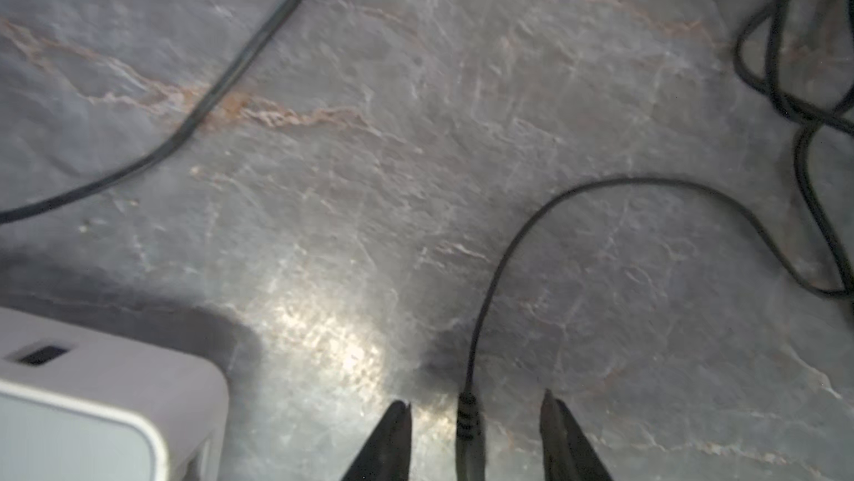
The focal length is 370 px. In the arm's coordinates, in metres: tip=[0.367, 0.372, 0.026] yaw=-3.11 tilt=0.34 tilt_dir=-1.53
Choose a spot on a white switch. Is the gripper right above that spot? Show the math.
White switch: at (52, 437)
Where the gripper would land: (472, 398)
Gap right in the picture ≈ -0.094 m
Gap up in the picture ≈ 0.004 m
Picture right, in the arm's axes = (cos(yaw), sin(yaw)) = (cos(-3.11), sin(-3.11)) = (-1.000, -0.032)
Picture up, in the arm's axes = (-sin(yaw), cos(yaw)) = (0.032, -1.000)
Move = gap right × picture right + gap up × picture up = -0.094 × (-1.000, -0.032) + 0.004 × (0.032, -1.000) = (0.094, -0.001) m
Target = tip + move = (0.367, 0.372) + (0.094, -0.001) = (0.461, 0.371) m
Distance to move = √(0.094² + (-0.001)²) = 0.094 m
Lined up (within 0.02 m)? 0.094 ≥ 0.02, so no
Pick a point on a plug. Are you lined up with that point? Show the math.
Plug: at (470, 457)
Where the gripper would land: (472, 398)
Gap right in the picture ≈ -0.001 m
Gap up in the picture ≈ -0.016 m
Picture right, in the arm's axes = (cos(yaw), sin(yaw)) = (cos(-3.11), sin(-3.11)) = (-1.000, -0.032)
Picture up, in the arm's axes = (-sin(yaw), cos(yaw)) = (0.032, -1.000)
Move = gap right × picture right + gap up × picture up = -0.001 × (-1.000, -0.032) + (-0.016) × (0.032, -1.000) = (0.000, 0.016) m
Target = tip + move = (0.367, 0.372) + (0.000, 0.016) = (0.367, 0.388) m
Distance to move = √(0.000² + 0.016²) = 0.016 m
Lined up (within 0.02 m)? 0.016 < 0.02, so yes
